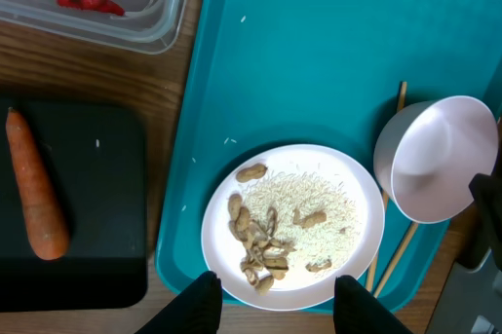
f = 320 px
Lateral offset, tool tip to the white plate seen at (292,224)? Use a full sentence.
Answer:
The lateral offset of the white plate seen at (292,224) from the gripper fingertips is 1.5 centimeters to the right.
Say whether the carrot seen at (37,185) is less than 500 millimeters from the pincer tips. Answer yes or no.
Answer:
yes
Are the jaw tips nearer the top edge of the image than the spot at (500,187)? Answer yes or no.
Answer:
No.
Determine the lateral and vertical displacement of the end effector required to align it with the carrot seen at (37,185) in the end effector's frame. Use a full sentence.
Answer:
To line the gripper up with the carrot seen at (37,185) in its own frame, it should move 19.7 centimeters to the left and 4.8 centimeters down.
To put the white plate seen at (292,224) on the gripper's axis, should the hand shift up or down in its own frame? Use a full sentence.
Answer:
In the gripper's own frame, pointing straight at the white plate seen at (292,224) requires the gripper to move down.
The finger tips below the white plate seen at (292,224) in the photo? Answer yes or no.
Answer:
Yes.
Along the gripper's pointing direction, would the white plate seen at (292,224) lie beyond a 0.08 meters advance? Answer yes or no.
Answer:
yes
